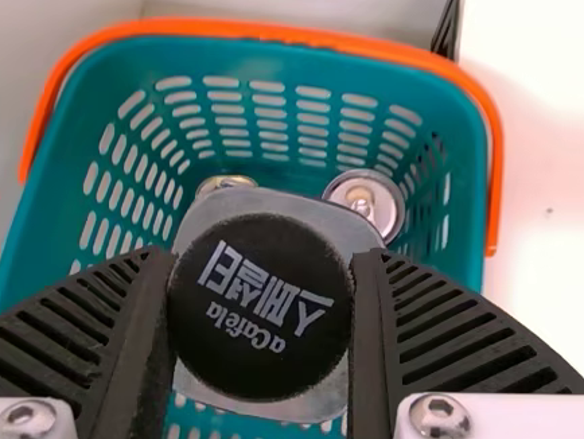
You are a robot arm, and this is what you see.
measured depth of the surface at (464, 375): 0.08 meters.
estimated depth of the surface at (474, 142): 0.30 meters.
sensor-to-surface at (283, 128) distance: 0.43 meters.
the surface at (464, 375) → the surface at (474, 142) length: 0.24 meters.
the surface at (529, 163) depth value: 0.36 meters.
